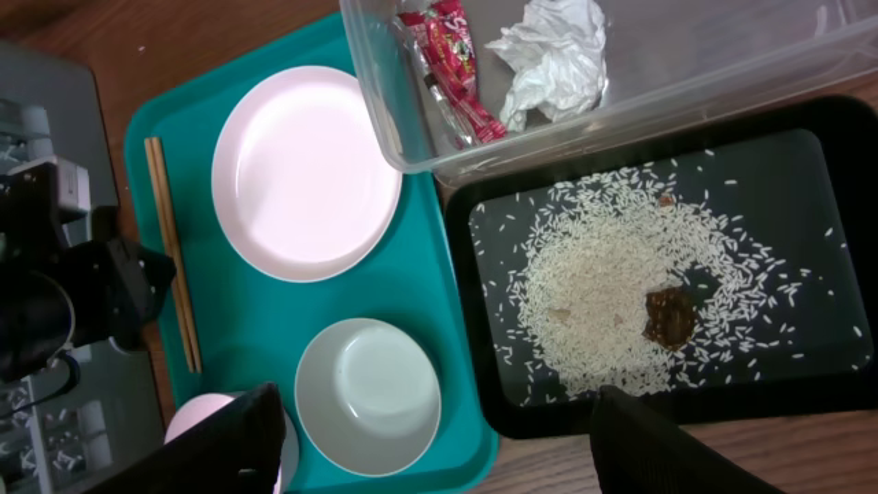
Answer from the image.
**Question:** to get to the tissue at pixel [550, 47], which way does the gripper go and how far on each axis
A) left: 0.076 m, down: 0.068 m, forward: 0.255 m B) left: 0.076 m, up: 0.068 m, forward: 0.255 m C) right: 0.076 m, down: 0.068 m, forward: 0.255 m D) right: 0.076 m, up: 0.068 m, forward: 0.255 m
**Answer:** D)

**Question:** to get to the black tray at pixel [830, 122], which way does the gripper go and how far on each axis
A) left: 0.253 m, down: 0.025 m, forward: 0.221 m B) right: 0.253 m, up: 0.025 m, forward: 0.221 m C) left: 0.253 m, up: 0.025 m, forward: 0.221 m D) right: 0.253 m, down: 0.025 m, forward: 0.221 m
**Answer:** B)

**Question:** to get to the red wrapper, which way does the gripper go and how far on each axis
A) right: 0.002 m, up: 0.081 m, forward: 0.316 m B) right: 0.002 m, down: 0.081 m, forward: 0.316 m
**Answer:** A)

